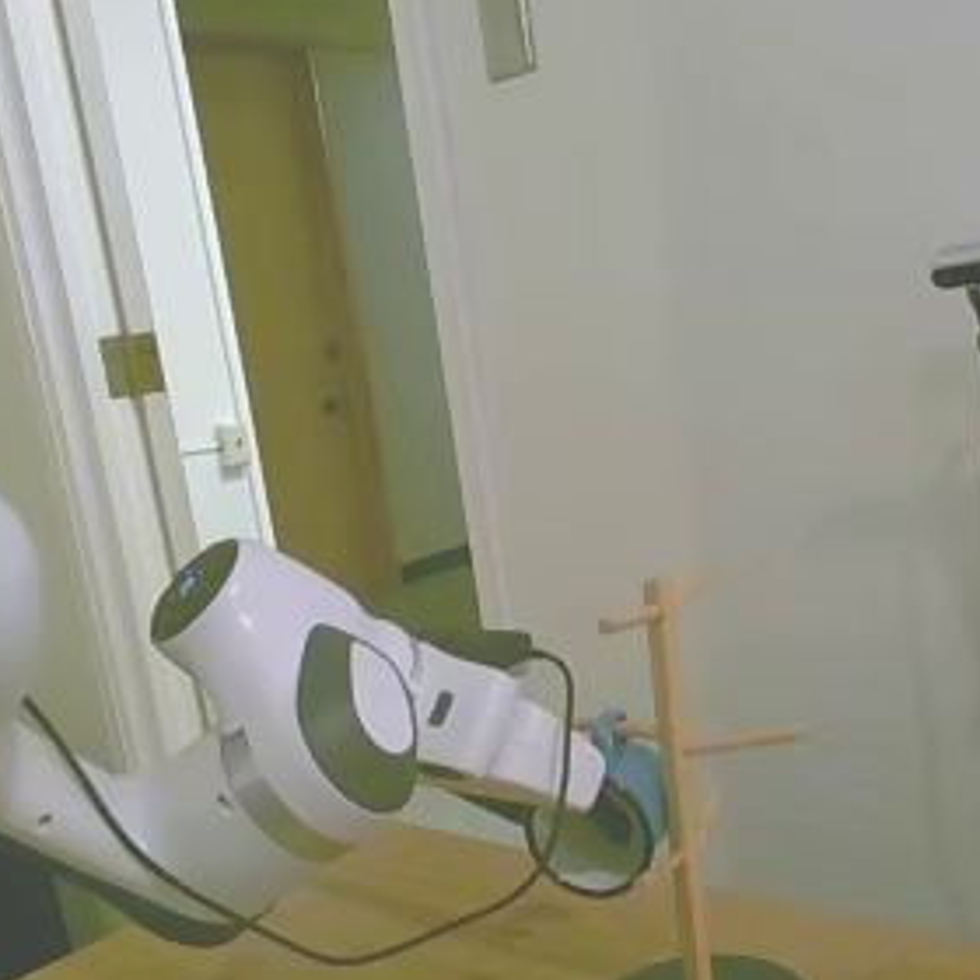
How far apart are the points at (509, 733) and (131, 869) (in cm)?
21.9
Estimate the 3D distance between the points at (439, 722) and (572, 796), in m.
0.09
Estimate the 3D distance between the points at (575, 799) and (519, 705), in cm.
6.6
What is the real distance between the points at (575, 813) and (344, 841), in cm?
21.3
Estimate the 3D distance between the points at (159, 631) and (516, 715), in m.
0.20
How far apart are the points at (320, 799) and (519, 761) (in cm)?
14.8
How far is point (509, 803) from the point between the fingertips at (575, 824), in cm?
4.9
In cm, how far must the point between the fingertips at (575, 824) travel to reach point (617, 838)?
5.0
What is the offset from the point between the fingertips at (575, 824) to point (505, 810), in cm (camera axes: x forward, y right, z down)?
0.6, -4.9, -0.9
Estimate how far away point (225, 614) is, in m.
0.70
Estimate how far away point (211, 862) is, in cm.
69.9
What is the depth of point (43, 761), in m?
0.67
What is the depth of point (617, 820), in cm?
91.6
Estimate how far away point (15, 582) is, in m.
0.55
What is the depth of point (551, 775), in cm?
79.7
